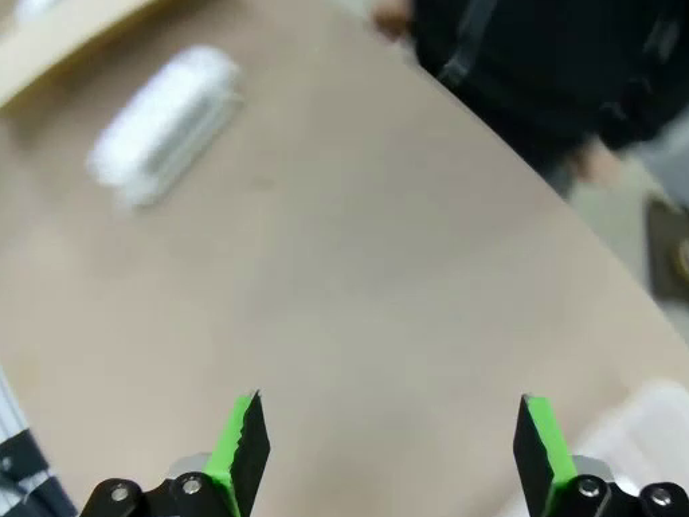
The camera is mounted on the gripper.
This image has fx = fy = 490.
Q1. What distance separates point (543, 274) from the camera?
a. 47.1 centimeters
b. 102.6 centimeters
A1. a.

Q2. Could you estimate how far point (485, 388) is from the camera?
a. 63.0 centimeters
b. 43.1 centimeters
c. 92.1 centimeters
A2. b.

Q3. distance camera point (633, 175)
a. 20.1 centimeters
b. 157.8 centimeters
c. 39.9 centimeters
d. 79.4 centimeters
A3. b.

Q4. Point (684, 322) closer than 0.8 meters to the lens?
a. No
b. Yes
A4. a.

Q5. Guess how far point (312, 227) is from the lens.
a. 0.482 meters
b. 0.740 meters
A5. a.

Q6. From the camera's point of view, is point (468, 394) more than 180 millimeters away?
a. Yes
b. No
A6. a.

